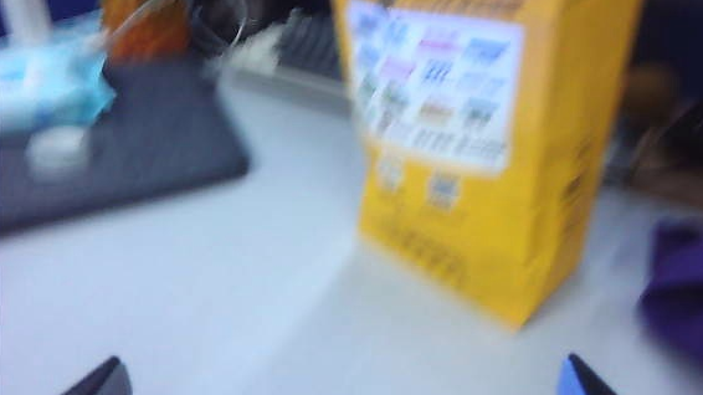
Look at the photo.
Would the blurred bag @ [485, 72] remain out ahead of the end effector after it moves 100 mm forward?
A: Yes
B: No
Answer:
A
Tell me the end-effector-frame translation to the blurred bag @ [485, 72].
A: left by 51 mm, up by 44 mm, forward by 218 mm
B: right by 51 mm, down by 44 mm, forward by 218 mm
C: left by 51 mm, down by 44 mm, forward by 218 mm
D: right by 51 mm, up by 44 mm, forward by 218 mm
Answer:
B
